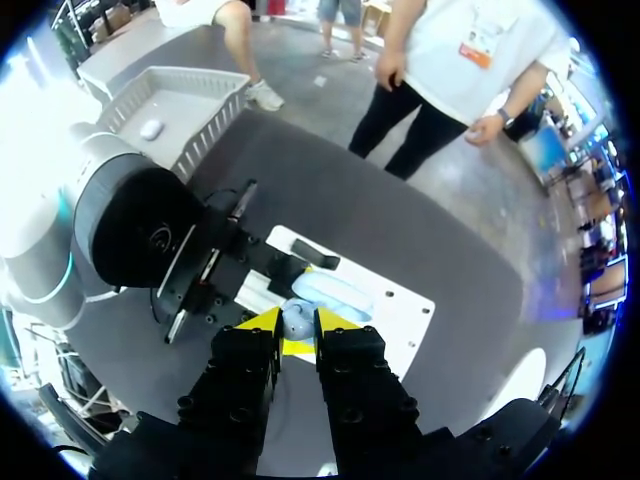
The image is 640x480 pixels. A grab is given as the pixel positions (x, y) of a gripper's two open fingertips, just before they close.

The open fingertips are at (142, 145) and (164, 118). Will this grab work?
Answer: Yes

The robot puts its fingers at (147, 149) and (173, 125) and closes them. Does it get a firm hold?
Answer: No

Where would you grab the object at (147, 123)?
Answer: [[140, 142], [165, 120]]

